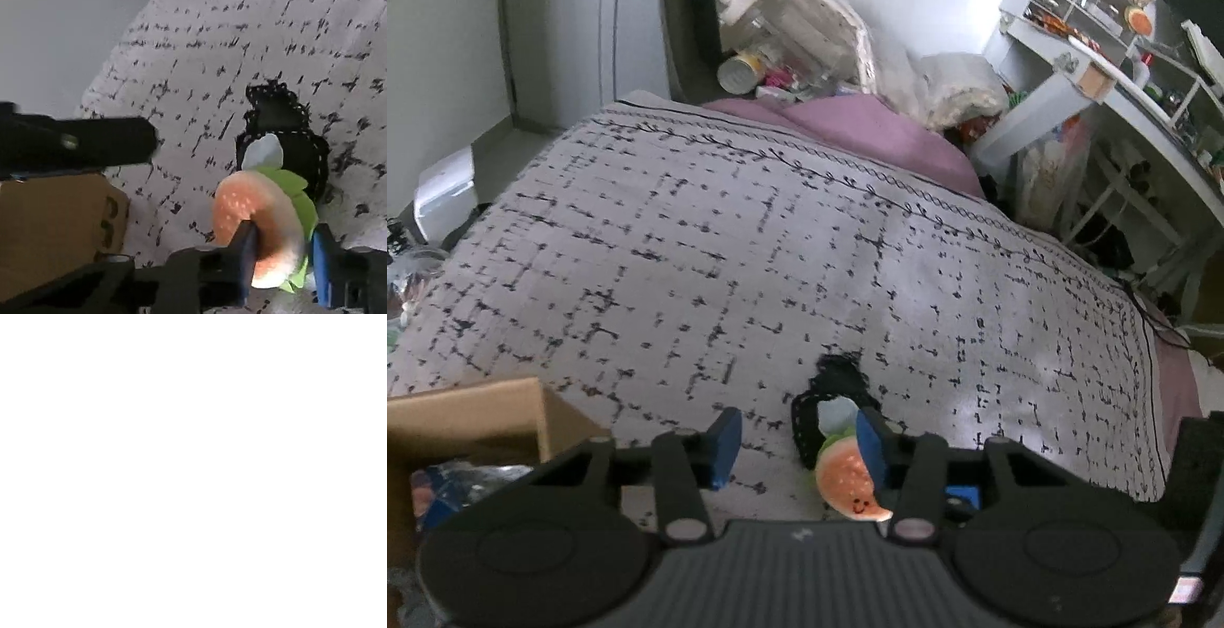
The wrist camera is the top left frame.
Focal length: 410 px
Need depth of the point at (349, 204) from the camera. I need it in cm. Reply in plain English. Somewhere near 17.3cm.
Need depth of the burger plush at (261, 218) from the camera. I need it in cm. Reply in plain English. Somewhere near 13.6cm.
Need depth of the point at (157, 247) from the camera. I need it in cm. Reply in plain English. Somewhere near 25.8cm.
Need depth of the point at (194, 215) from the camera. I need it in cm. Reply in plain English. Somewhere near 24.9cm.
Need depth of the point at (175, 115) from the camera. I need it in cm. Reply in plain English. Somewhere near 32.0cm.
Need depth of the point at (284, 312) from the camera. I need it in cm. Reply in plain English. Somewhere near 16.5cm.
Give the depth of the point at (363, 143) relative to the camera. I need it in cm. Reply in plain English. Close to 18.2cm.
The point at (382, 112) — depth, in cm? Reply in plain English. About 18.2cm.
